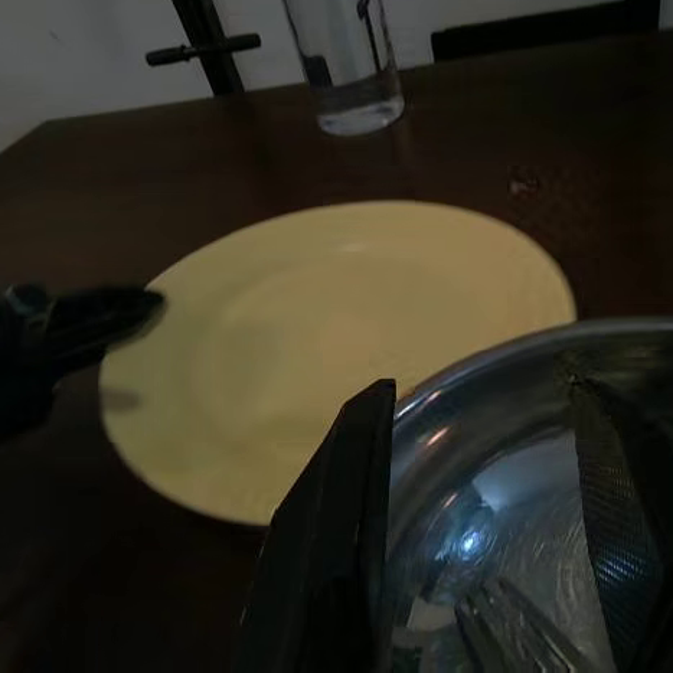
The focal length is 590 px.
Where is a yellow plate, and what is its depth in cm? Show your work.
Position in the image: (304, 306)
Opposite edges: (124, 457), (487, 216)
Span in pixels = √((487 - 124)² + (457 - 216)²) = 436 px
Physical span ≈ 20.3 cm
Depth = focal length · physical span / span in pixels = 590 · 20.3 / 436 = 27.5 cm
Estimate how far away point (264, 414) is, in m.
0.240
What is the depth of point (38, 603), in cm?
19.8
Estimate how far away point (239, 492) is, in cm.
20.1
